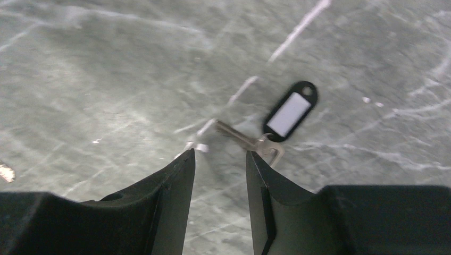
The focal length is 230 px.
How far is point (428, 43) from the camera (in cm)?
15.7
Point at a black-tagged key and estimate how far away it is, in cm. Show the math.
Position in the image: (296, 103)
Edge pixels: (268, 138), (313, 83)
Span in pixels = sqrt((313 - 268)^2 + (138 - 83)^2) = 71 px
Actual span: about 4.9 cm
Distance from the camera = focal length * actual span / span in pixels = 230 * 4.9 / 71 = 15.9 cm
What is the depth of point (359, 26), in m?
0.154
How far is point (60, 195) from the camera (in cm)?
17.0
